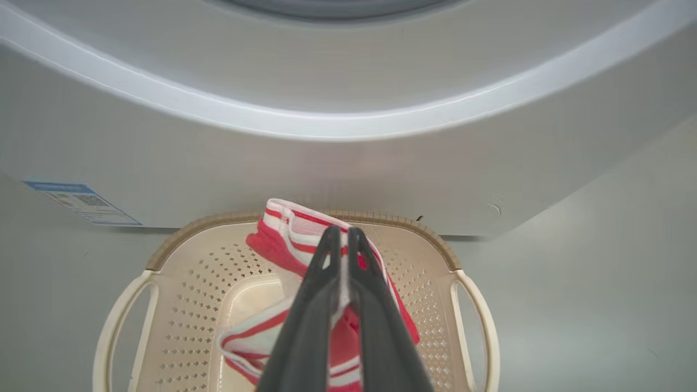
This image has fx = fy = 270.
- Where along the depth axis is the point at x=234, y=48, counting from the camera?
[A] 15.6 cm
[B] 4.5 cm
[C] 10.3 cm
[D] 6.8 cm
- A
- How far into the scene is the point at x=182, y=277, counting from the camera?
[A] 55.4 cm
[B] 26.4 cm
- B
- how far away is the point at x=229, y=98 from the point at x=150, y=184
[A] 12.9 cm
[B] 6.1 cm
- A
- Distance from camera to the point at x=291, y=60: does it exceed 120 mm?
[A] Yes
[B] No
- A
